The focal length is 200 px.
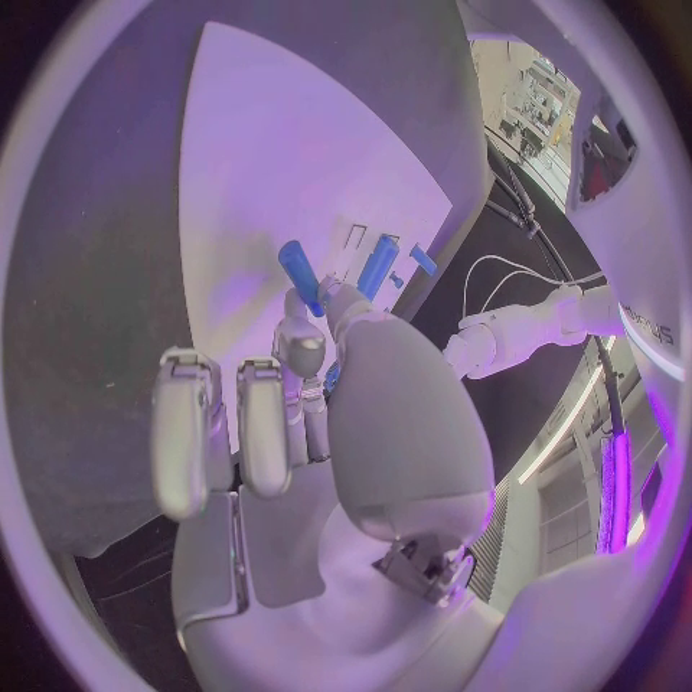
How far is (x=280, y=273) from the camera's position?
0.430 feet

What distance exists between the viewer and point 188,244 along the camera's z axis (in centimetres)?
7.3

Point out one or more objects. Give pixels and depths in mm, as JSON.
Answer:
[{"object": "board", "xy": [289, 144], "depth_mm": 76}]

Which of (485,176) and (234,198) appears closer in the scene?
(234,198)

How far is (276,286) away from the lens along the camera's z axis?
136 millimetres

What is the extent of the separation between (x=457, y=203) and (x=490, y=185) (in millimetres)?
330

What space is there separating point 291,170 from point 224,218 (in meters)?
0.041

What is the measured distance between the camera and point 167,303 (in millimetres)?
84

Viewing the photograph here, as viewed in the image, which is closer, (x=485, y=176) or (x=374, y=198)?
(x=374, y=198)

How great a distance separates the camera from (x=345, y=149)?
0.098 metres

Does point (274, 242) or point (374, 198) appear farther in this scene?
point (374, 198)

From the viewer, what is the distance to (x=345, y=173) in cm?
11.2

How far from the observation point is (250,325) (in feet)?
0.462

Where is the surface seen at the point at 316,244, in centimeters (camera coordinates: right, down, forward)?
(-1.8, -6.0, 13.8)

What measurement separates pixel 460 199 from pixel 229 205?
0.409 m

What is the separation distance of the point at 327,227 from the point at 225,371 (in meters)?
0.127

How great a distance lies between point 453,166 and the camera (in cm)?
20.0

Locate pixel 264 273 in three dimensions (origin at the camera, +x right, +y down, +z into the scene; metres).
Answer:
(-0.051, -0.039, 0.121)
